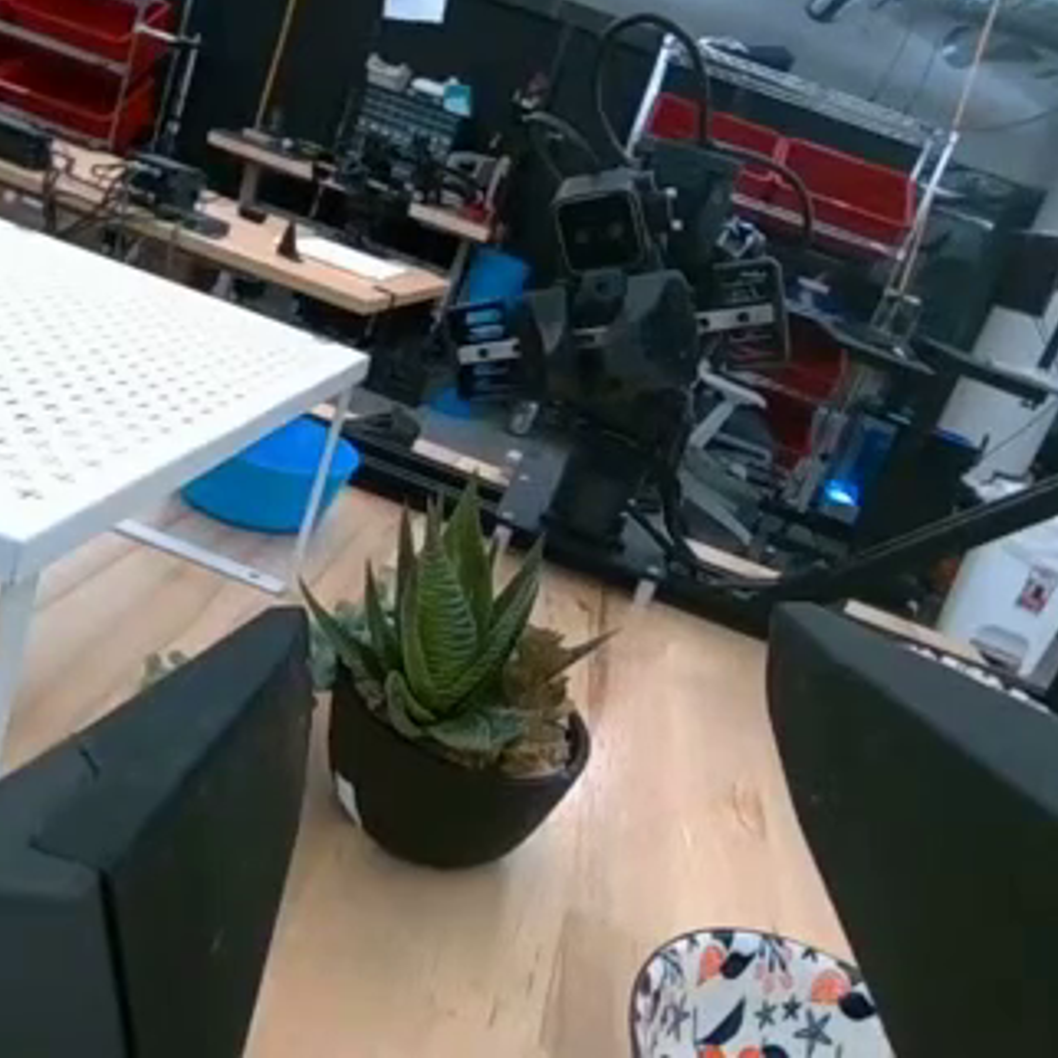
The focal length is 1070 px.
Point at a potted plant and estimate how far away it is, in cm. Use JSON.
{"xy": [455, 724], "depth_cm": 36.0}
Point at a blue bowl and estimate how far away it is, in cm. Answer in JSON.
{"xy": [251, 494], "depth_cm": 63.2}
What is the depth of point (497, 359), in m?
0.604
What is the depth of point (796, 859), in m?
0.493
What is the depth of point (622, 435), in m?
0.744
